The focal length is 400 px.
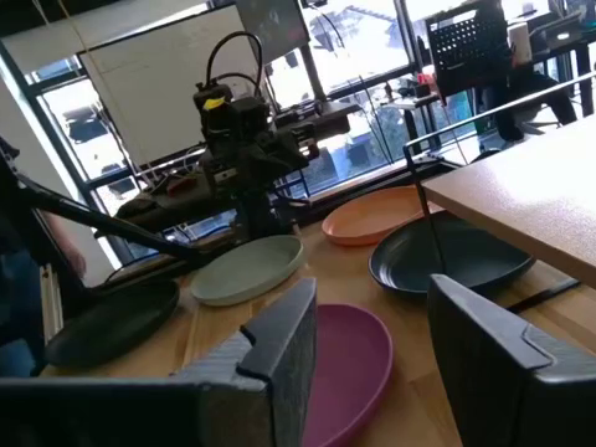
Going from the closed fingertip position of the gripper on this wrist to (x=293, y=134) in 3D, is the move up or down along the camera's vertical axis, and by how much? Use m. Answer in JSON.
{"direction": "up", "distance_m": 0.150}

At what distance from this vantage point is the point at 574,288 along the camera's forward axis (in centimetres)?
35.1

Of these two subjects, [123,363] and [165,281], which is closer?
[123,363]

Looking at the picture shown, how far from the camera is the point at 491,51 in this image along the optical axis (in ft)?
7.40

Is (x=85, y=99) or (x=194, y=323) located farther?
(x=85, y=99)

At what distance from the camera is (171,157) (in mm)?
3424

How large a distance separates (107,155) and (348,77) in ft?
7.16

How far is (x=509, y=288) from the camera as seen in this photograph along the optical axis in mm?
387

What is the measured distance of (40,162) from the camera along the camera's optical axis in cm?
330.2

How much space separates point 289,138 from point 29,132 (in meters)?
3.40

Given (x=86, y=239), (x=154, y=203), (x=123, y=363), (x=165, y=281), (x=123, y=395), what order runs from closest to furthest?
(x=123, y=395), (x=123, y=363), (x=165, y=281), (x=154, y=203), (x=86, y=239)

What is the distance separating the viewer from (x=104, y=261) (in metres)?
3.41

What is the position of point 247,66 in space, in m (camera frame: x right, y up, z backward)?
(-0.393, 1.255, -3.255)

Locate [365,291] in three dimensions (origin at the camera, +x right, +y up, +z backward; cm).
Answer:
(8.4, -8.3, -48.8)

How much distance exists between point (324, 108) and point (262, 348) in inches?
46.38

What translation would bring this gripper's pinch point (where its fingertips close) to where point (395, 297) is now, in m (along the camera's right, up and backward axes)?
(0.091, -0.066, -0.343)

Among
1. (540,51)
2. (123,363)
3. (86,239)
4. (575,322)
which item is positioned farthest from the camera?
(86,239)

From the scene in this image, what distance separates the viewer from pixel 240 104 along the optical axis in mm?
583

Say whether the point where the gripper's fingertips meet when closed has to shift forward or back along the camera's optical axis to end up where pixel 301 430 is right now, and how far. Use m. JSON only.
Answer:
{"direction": "back", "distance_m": 0.024}

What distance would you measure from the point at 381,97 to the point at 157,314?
3.01 m

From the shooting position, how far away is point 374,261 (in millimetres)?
492

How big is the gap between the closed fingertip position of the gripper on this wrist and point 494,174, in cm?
21.9

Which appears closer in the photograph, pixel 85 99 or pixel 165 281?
pixel 165 281

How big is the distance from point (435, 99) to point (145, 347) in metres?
2.24

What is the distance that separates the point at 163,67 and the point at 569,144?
3.41 metres

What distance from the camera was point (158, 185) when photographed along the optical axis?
4.272 ft

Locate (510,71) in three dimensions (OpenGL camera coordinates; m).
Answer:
(1.294, 0.925, -2.320)
